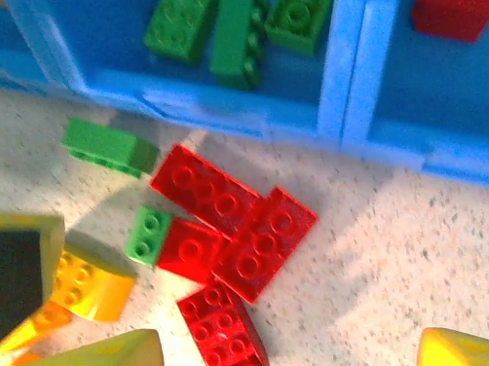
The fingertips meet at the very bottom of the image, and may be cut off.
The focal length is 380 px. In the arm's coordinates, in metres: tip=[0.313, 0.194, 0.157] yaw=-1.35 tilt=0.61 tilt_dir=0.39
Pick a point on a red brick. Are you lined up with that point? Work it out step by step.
Red brick: pixel (222, 335)
Where the gripper would land if it went straight down: (315, 297)
Gap right in the image: about -0.053 m
Gap up in the image: about -0.020 m
Image right, in the arm's axes = (cos(yaw), sin(yaw)) = (cos(-1.35), sin(-1.35)) = (0.219, -0.976)
Image up, in the arm's axes = (-sin(yaw), cos(yaw)) = (0.976, 0.219)
Move = gap right * image right + gap up * image up = -0.053 * (0.219, -0.976) + (-0.020) * (0.976, 0.219) = (-0.031, 0.047) m
New position = tip + move = (0.313, 0.194) + (-0.031, 0.047) = (0.282, 0.241) m
Distance to move = sqrt((-0.031)^2 + 0.047^2) = 0.056 m
Lined up (within 0.02 m)? 0.056 >= 0.02, so no
